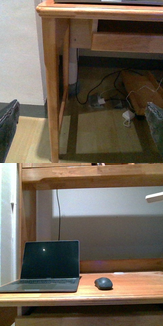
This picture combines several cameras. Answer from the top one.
The lateral move that lines the hand up with the desk leg at (51, 87) is 6.4 cm left.
The along-axis distance from the fingertips to the desk leg at (51, 87) works out to 35.5 cm.
